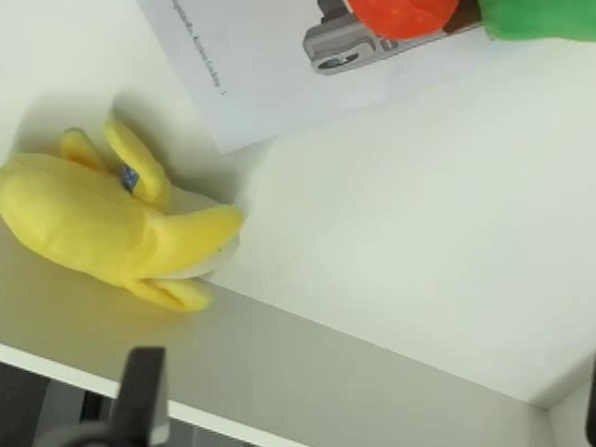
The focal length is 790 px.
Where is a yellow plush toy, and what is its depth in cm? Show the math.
Position in the image: (106, 221)
Edge pixels: (11, 159), (230, 252)
Apparent span = √((230 − 11)² + (252 − 159)²) = 238 px
Actual span ≈ 12.0 cm
Distance from the camera = focal length × actual span / apparent span = 790 × 12.0 / 238 = 39.8 cm
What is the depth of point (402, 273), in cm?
45.0
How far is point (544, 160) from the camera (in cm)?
39.0
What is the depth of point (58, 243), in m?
0.394
